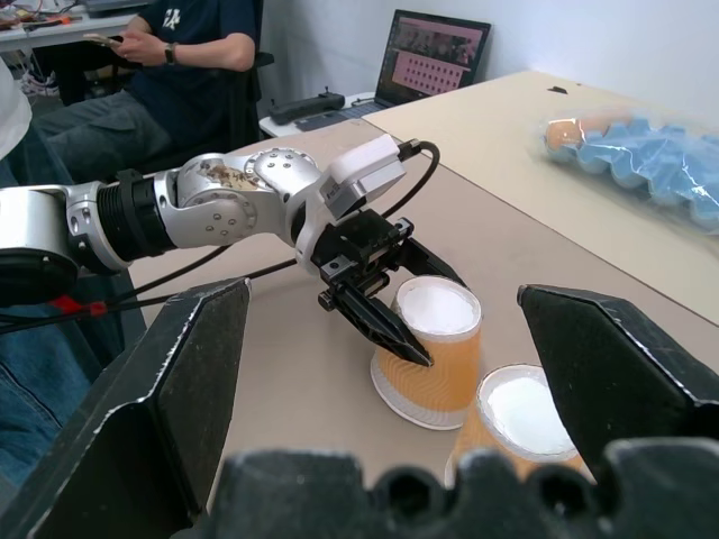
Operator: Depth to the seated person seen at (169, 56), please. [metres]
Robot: From the viewpoint of this photo, the seated person seen at (169, 56) is 1.182 m away.
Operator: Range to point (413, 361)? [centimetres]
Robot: Looking through the camera, point (413, 361) is about 26.9 cm away.
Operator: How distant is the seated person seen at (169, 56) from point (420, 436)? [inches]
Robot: The distance from point (420, 436) to the seated person seen at (169, 56) is 48.8 in.
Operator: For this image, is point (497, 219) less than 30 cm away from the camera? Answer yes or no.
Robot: No.
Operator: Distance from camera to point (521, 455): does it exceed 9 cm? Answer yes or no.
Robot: Yes.
